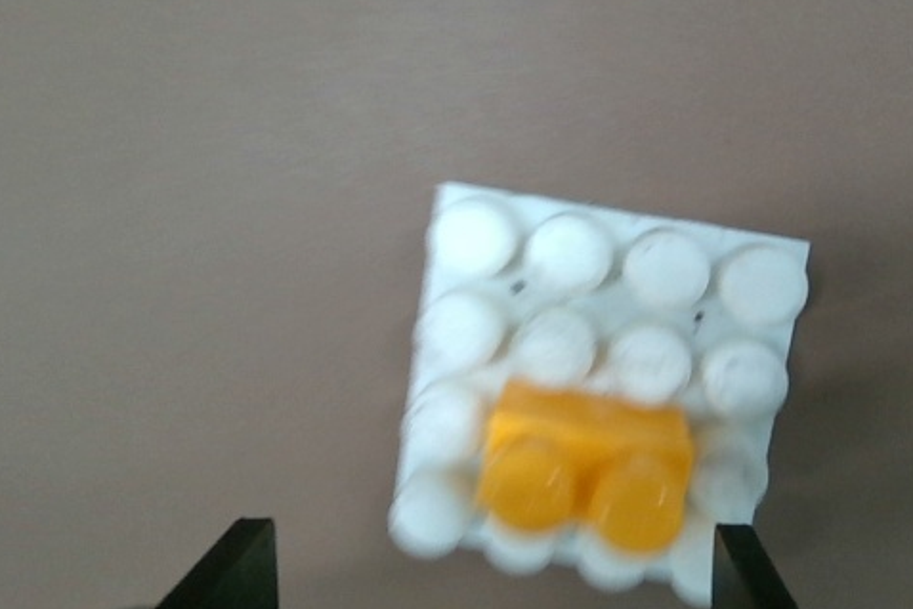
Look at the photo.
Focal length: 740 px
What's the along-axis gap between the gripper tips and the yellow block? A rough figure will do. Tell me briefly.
5 cm.
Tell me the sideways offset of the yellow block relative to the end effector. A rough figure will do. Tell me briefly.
From here, 2 cm to the right.
